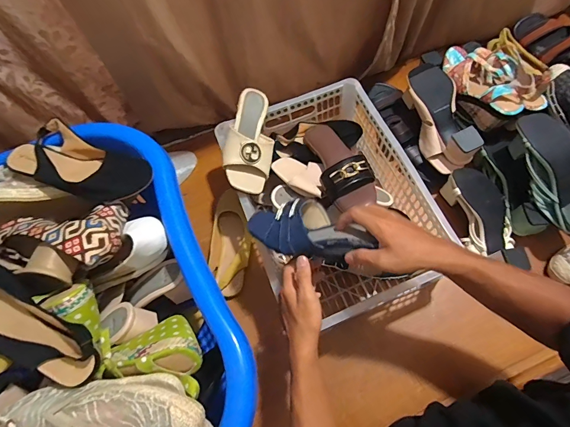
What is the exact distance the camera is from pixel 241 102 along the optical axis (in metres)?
0.648

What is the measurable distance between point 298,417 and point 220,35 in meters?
0.607

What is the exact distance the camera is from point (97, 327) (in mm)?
495

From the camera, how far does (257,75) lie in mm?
688

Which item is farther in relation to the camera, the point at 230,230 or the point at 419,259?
the point at 230,230

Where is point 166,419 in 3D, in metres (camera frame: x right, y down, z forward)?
(-0.129, 0.229, 0.382)

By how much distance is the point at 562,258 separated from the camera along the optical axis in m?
0.577

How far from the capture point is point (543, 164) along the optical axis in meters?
0.541

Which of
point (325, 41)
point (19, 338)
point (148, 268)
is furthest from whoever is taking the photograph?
point (325, 41)

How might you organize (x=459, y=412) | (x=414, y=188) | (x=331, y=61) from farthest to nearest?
(x=331, y=61) → (x=414, y=188) → (x=459, y=412)

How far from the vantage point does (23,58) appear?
0.632 meters

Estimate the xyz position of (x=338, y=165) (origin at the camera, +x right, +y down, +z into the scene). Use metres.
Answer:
(0.099, -0.088, 0.590)

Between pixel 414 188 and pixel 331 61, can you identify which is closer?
pixel 414 188

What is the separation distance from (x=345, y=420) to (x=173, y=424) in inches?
12.69

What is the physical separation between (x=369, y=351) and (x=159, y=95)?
0.637 m

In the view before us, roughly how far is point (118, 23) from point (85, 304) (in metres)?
0.404

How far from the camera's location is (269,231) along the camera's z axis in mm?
506

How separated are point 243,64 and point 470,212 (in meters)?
0.532

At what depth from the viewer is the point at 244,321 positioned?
651 mm

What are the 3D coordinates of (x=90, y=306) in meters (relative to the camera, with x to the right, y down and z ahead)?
(-0.265, 0.129, 0.485)

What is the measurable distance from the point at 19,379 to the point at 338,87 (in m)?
0.720

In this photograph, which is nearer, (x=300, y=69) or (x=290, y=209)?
(x=290, y=209)

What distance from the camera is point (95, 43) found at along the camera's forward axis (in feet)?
1.832
